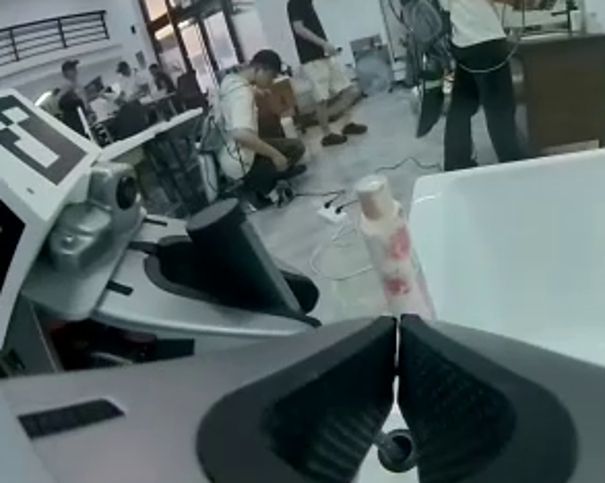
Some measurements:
How far from the camera would you say the pink bottle seen at x=387, y=242 is?
around 28.0 cm
Is the camera closer to point x=407, y=287 than to point x=601, y=283? (Y/N)
Y
Guess how far point x=529, y=58 is from the lens.
around 99.9 cm
More than 150 cm between the camera and point x=500, y=31? (Y/N)
N
